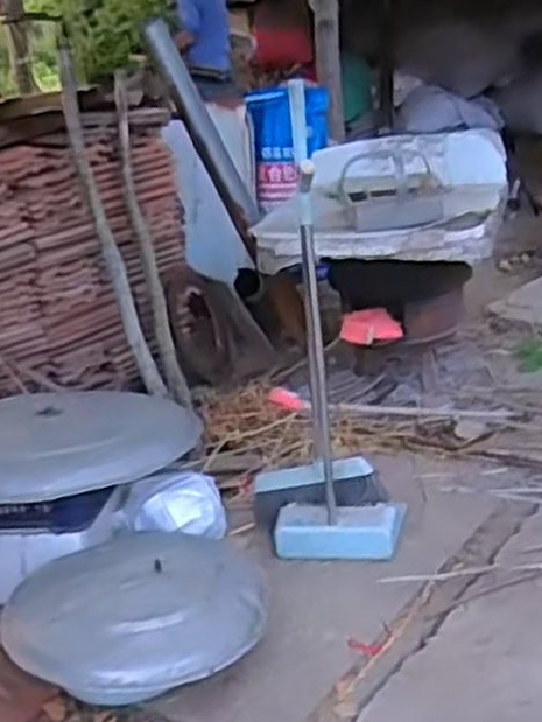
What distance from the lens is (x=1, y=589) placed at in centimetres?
185.6

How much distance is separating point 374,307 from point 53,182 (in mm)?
1040

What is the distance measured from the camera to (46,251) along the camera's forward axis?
2719 millimetres

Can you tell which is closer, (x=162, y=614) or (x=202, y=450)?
(x=162, y=614)

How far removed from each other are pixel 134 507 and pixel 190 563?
37.9cm

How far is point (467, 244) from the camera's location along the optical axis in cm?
258.7

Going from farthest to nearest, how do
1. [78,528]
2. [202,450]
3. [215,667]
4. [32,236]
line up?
1. [32,236]
2. [202,450]
3. [78,528]
4. [215,667]

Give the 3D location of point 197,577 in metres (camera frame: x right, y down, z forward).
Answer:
(-0.128, 0.381, 1.571)

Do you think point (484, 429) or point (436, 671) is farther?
point (484, 429)

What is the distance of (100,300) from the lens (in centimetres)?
289.8

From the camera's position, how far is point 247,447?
2.423 metres

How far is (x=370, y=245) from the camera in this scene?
2.514m

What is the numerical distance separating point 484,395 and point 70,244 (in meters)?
1.365

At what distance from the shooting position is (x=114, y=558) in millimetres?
1610

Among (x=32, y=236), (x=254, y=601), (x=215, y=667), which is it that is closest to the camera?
(x=215, y=667)

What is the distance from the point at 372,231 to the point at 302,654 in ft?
4.335

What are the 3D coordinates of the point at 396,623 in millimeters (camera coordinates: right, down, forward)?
(239, 497, 1673)

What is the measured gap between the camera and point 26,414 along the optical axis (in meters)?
1.987

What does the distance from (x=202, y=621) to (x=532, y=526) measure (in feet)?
2.585

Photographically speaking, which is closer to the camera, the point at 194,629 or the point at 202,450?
the point at 194,629

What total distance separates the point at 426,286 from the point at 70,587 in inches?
58.77

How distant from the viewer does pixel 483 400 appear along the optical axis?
266.9 centimetres

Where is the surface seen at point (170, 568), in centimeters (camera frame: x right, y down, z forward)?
(-17.7, 36.8, 158.6)
